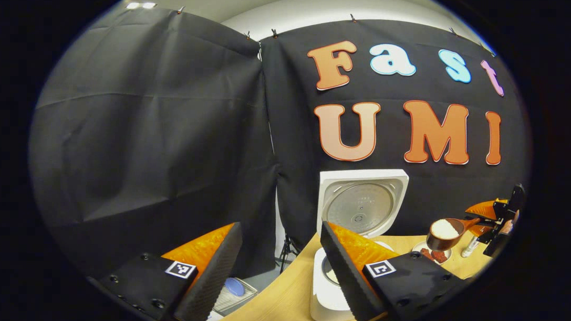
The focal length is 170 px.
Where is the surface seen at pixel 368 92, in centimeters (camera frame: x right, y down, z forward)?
(39.9, -36.5, 67.0)

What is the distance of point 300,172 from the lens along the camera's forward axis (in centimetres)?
101.5

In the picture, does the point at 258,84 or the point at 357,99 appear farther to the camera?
the point at 258,84

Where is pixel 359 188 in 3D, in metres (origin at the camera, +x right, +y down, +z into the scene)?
(0.184, 0.079, 0.383)

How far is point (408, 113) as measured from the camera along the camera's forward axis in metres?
0.569

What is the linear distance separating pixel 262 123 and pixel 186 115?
498 millimetres

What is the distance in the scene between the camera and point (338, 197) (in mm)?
400

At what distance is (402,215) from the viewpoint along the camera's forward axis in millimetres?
639

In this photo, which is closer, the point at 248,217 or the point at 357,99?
the point at 357,99

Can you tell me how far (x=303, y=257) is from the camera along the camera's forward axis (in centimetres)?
56.0

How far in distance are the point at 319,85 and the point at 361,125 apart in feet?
1.134

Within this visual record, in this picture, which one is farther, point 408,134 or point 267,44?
point 267,44

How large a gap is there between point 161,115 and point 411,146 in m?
1.019

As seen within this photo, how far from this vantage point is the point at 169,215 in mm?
478

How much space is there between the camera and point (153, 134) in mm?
441

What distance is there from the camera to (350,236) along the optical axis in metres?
0.114

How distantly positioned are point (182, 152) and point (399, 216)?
3.345 ft
